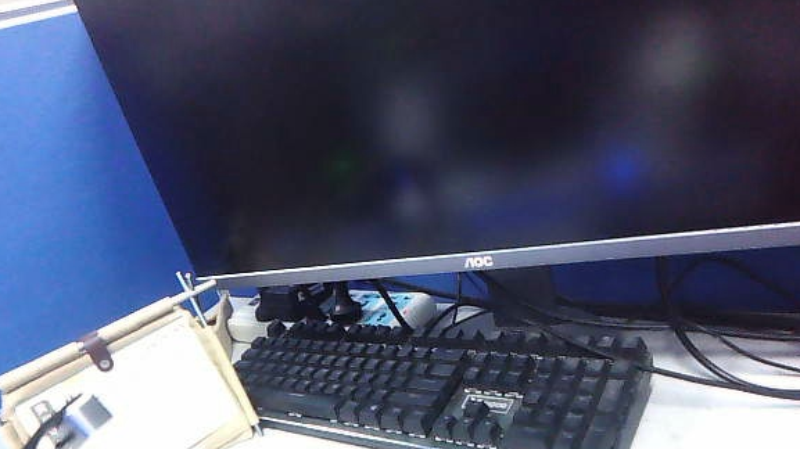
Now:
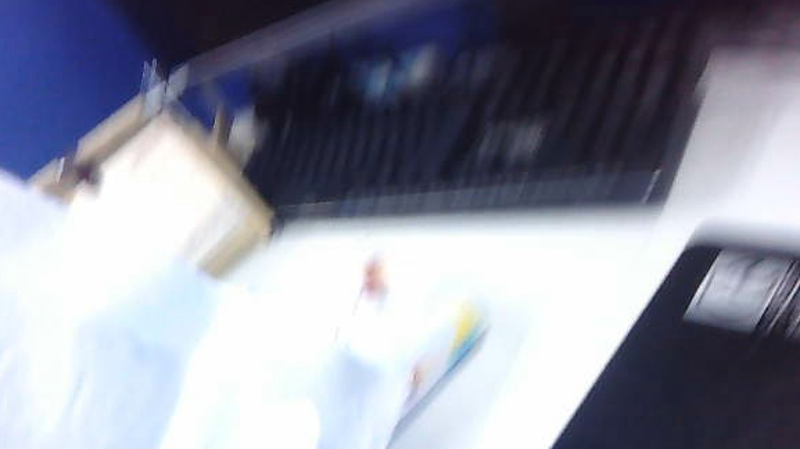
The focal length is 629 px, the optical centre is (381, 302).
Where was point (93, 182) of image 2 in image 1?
[104, 364]
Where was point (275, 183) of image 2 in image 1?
[266, 389]
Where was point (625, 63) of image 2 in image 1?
[585, 369]
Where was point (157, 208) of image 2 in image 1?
[155, 396]
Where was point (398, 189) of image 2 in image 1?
[381, 427]
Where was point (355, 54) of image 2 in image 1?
[356, 285]
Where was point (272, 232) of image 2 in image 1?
[253, 432]
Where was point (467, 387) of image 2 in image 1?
out of view
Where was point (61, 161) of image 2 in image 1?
[81, 341]
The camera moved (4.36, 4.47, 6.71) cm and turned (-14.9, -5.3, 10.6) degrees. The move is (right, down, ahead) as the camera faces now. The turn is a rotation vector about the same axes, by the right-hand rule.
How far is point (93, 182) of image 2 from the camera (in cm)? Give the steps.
Same point in image 1: (104, 364)
Lens distortion: small
Corrected for the turn = (104, 364) rotated by (14.9, 5.3, -10.6) degrees = (172, 244)
Disparity in x = 172 - 93 = 79 px
Pixels from centre = 172 - 381 = -209 px
Depth = (focal length × move right - pixels from centre × move ahead) / disparity = (629 × 4.36 - (-209) × 6.71) / 79 = (2742.44 - (-1402.39)) / 79 = 4144.83 / 79 = 52.5 cm
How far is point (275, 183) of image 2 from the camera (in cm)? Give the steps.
Same point in image 1: (266, 389)
Lens distortion: small
Corrected for the turn = (266, 389) rotated by (14.9, 5.3, -10.6) degrees = (328, 239)
Disparity in y = 239 - 183 = 56 px
Pixels from centre = 239 - 302 = -63 px
Depth = (focal length × move down - pixels from centre × move ahead) / disparity = (629 × 4.47 - (-63) × 6.71) / 56 = (2811.63 - (-422.73)) / 56 = 3234.36 / 56 = 57.8 cm
